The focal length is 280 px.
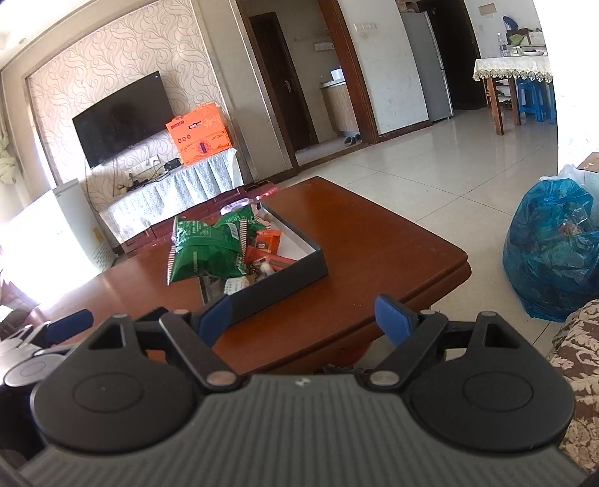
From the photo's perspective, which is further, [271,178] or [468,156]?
[271,178]

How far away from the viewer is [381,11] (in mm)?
2369

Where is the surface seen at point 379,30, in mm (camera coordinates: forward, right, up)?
(2452, 842, 2273)

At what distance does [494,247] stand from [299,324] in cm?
98.1

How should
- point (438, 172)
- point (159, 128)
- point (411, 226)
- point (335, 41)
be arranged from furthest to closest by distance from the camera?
point (335, 41), point (159, 128), point (438, 172), point (411, 226)

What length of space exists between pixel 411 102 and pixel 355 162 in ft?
4.222

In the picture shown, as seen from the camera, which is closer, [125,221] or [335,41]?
[125,221]

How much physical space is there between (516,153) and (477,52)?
290.6cm

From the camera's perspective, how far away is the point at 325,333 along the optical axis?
303 millimetres

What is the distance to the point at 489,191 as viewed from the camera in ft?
4.282

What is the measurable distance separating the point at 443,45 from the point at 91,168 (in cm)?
526.8

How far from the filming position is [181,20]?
6.043 ft

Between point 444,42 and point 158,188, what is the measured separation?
478.7 cm

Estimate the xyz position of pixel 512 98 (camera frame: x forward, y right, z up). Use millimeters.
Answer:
(2146, 2286, 1466)

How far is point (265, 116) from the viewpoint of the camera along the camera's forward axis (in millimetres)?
2393

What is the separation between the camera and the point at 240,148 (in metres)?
2.425

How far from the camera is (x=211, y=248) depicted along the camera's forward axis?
38.4 cm

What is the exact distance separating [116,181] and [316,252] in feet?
8.430

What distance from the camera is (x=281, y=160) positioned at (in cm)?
259.2

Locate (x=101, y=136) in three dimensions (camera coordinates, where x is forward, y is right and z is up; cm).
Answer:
(190.4, -182.4, 86.1)

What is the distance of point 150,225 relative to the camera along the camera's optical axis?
202.9 cm

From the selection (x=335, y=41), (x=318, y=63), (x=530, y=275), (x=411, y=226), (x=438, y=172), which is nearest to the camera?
(x=411, y=226)

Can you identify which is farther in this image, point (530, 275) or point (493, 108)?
point (493, 108)
